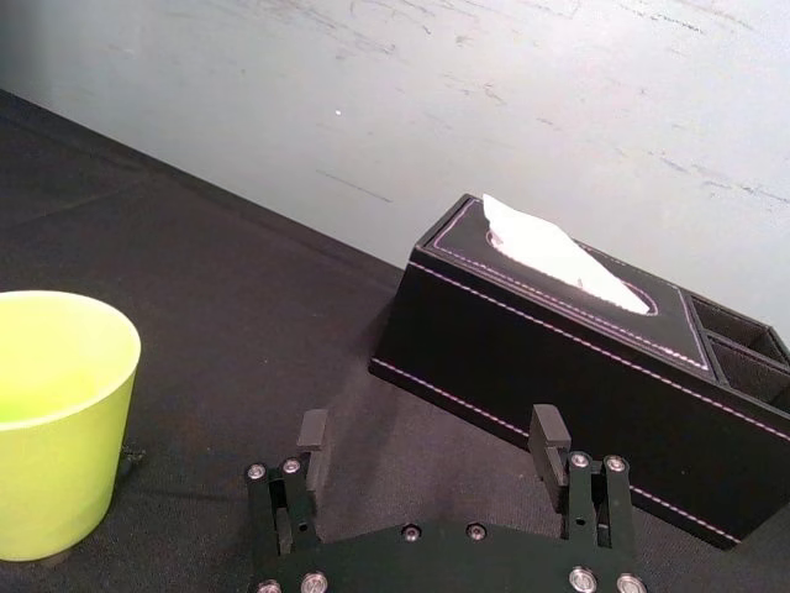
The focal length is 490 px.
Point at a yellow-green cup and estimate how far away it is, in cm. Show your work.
Pixel: (69, 349)
Edges: (70, 294), (70, 546)
Apparent span = 546 - 294 = 252 px
Physical span ≈ 9.2 cm
Distance from the camera = focal length * physical span / apparent span = 490 * 9.2 / 252 = 17.9 cm
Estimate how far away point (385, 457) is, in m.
0.263
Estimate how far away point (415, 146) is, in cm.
64.6
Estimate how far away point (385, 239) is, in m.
0.719
